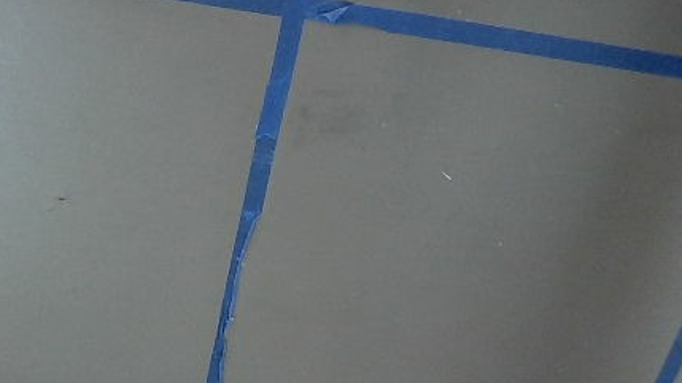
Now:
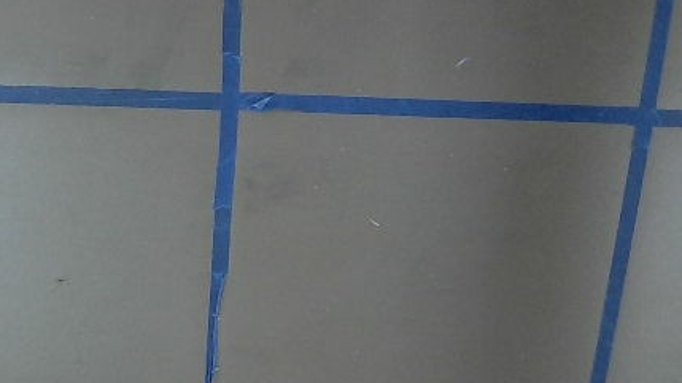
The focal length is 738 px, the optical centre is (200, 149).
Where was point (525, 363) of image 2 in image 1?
[588, 353]
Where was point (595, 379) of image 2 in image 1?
[663, 379]
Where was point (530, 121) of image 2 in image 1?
[660, 76]
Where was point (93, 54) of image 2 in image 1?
out of view
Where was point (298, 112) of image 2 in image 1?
[378, 30]
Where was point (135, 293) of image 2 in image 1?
[149, 223]
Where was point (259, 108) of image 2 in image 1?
[331, 20]
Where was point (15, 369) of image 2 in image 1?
out of view
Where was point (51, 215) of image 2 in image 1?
[58, 121]
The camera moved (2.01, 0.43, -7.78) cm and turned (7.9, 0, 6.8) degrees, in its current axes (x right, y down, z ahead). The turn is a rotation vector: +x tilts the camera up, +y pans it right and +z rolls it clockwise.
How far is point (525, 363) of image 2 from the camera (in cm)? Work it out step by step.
In image 1: (588, 353)
Lens distortion: small
Without the rotation = (588, 353) rotated by (-7.9, 0, -6.8) degrees = (634, 417)
Shift in x = 634 - 525 = 109 px
Pixels from centre = 634 - 200 = 434 px
Depth = (focal length * move right - pixels from centre * move ahead) / shift = (738 * 2.01 - 434 * (-7.78)) / 109 = (1483.38 - (-3376.52)) / 109 = 4859.9 / 109 = 44.6 cm
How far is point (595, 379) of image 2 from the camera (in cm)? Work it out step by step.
In image 1: (663, 379)
Lens distortion: small
Without the rotation = (663, 379) rotated by (-7.9, 0, -6.8) degrees = (717, 435)
Shift in x = 717 - 595 = 122 px
Pixels from centre = 717 - 200 = 517 px
Depth = (focal length * move right - pixels from centre * move ahead) / shift = (738 * 2.01 - 517 * (-7.78)) / 122 = (1483.38 - (-4022.26)) / 122 = 5505.64 / 122 = 45.1 cm
